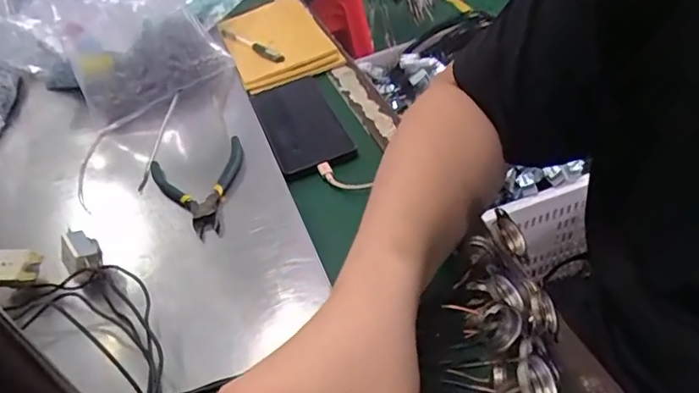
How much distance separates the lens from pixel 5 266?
1.449 ft

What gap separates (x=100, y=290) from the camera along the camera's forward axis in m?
0.429

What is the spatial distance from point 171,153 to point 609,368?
1.888 feet

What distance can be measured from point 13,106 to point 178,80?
22.9 cm

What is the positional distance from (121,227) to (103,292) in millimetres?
90

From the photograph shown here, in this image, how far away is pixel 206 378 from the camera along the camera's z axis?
416mm

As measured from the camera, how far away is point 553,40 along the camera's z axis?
13.47 inches

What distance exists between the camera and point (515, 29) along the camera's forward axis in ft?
1.182

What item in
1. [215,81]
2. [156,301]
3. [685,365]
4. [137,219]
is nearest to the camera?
[685,365]

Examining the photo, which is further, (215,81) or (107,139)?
(215,81)

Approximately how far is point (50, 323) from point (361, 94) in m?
0.390

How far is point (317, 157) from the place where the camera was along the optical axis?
0.549 metres

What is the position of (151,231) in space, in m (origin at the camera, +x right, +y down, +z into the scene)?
(-0.176, 0.031, 0.493)

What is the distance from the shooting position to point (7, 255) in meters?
0.445

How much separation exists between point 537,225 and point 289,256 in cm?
82.0

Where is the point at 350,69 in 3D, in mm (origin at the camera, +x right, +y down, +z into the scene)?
(2, -155, 681)

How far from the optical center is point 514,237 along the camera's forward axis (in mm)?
334

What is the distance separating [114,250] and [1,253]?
86 mm

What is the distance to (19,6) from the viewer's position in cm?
78.1

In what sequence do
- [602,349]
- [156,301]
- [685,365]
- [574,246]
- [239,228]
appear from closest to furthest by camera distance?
[685,365], [602,349], [156,301], [239,228], [574,246]

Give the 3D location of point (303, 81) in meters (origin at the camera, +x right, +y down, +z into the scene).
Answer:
(-0.056, -0.139, 0.673)

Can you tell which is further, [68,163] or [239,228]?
[68,163]

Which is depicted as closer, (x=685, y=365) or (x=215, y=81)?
(x=685, y=365)
